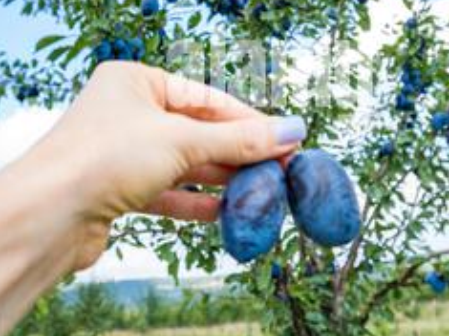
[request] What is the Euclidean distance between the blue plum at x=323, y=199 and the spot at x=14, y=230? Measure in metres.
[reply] About 0.134 metres.
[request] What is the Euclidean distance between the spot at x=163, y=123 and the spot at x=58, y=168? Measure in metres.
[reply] About 0.050 metres.
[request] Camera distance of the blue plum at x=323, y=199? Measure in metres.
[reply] About 0.383 metres.
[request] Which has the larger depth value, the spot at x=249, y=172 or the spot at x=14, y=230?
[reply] The spot at x=249, y=172.
